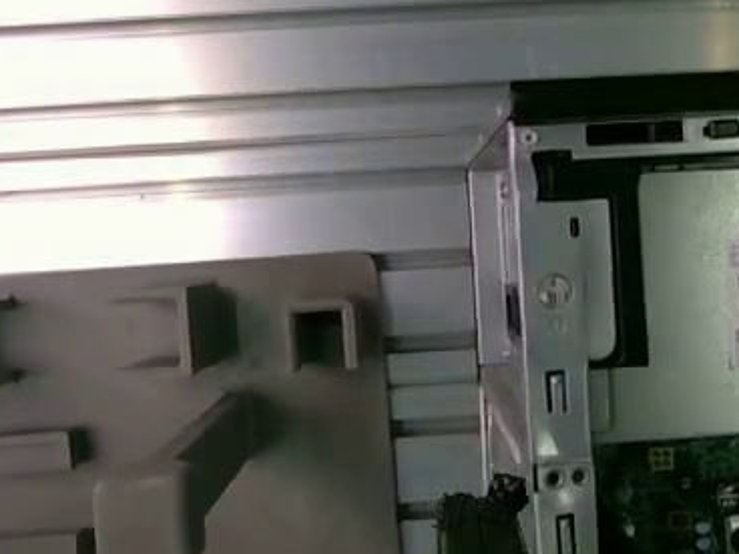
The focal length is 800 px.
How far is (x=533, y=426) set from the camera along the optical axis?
211 mm

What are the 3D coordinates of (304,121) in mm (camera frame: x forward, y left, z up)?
(380, 31, 75)

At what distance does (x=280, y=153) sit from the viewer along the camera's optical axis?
1.252 feet

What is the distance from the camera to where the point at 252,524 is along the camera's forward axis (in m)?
0.383

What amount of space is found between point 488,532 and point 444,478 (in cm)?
24.6

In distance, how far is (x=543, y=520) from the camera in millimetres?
211

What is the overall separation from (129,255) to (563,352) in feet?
0.800

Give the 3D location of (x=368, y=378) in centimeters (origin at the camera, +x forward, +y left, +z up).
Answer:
(37.8, 0.0, -4.7)

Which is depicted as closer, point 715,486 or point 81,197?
point 715,486

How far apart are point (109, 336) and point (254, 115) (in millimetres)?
123

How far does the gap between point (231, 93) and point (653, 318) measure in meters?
0.239

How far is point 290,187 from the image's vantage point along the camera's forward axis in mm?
382

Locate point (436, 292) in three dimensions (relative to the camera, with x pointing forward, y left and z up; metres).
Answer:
(0.381, -0.032, -0.007)

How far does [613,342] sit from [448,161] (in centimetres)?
18.3

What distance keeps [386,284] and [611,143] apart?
0.609 ft

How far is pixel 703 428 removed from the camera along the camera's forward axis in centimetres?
22.2

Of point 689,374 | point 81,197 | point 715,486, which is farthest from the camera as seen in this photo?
point 81,197

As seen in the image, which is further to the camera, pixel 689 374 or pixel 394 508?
pixel 394 508

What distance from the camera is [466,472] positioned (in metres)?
0.385

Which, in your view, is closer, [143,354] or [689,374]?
[689,374]

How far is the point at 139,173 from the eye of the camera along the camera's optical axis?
386mm

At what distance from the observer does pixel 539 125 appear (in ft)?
0.691

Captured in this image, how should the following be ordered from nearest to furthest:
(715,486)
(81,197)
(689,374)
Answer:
(689,374), (715,486), (81,197)
